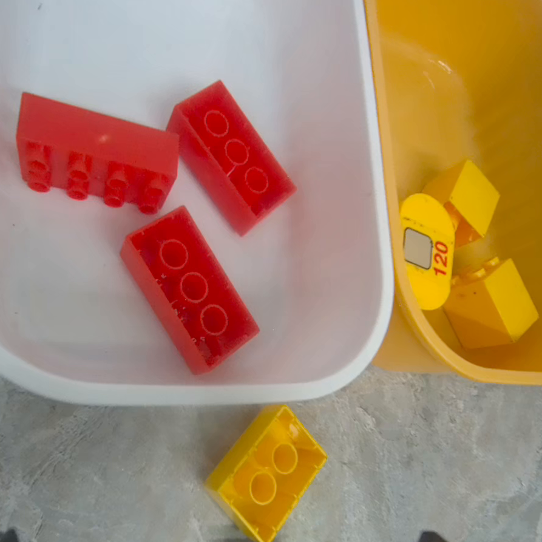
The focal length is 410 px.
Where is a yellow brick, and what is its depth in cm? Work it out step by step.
Location: (488, 307)
Edge pixels: (472, 272), (506, 343)
Size in the image = √((506 − 472)² + (343 − 272)²) = 79 px
Actual size ≈ 4.4 cm
Distance from the camera = focal length × actual size ÷ size in the image = 410 × 4.4 ÷ 79 = 22.8 cm
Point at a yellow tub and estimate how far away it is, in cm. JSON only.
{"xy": [473, 64], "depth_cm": 29.7}
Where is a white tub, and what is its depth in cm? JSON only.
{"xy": [108, 29], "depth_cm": 21.3}
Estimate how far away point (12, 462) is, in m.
0.16
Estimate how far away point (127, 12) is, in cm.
21.9
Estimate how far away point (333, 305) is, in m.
0.19
